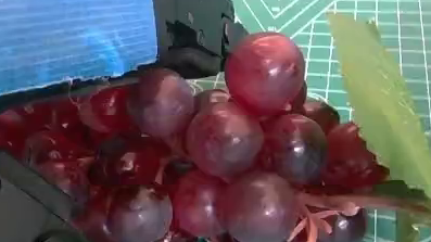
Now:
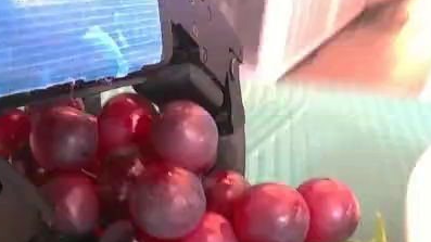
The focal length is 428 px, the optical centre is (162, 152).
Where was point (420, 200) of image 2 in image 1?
out of view
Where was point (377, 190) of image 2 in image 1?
out of view
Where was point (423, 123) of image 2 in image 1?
out of view
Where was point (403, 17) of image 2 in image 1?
out of view
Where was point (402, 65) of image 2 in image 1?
out of view
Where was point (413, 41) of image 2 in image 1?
out of view
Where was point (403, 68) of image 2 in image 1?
out of view
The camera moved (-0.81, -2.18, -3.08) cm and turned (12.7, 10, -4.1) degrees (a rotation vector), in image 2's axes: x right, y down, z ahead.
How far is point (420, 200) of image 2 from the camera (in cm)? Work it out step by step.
Same point in image 1: out of view, so can't triangulate
Depth by eye ~ 17.3 cm
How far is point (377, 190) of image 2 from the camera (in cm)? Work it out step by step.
Same point in image 1: out of view, so can't triangulate
Depth by eye ~ 24.6 cm
